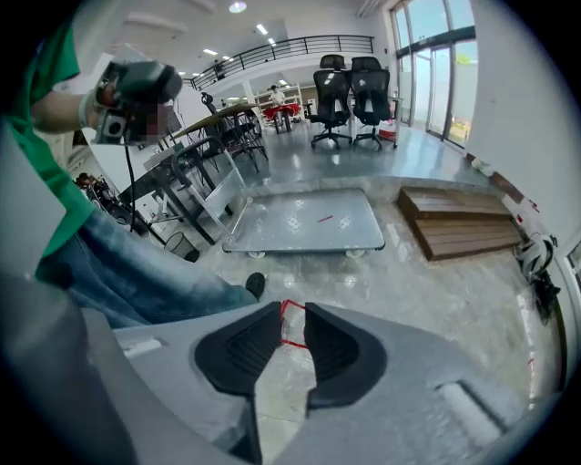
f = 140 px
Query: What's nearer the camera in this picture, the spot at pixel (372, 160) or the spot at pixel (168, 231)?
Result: spot at pixel (372, 160)
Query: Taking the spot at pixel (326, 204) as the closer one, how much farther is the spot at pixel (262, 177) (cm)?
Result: 34.3
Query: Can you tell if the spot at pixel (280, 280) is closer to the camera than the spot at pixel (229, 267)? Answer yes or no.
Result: yes
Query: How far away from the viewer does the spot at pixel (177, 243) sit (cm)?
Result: 110.3
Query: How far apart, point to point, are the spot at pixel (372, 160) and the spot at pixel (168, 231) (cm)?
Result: 282.0
